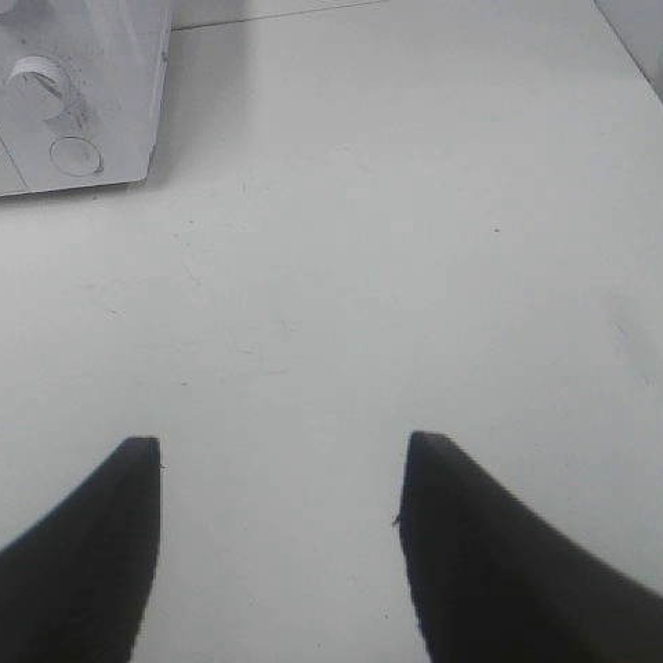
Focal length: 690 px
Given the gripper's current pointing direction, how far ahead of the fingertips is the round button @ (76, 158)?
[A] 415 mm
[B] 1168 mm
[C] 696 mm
[A]

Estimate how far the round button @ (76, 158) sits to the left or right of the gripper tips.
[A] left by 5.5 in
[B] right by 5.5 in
[A]

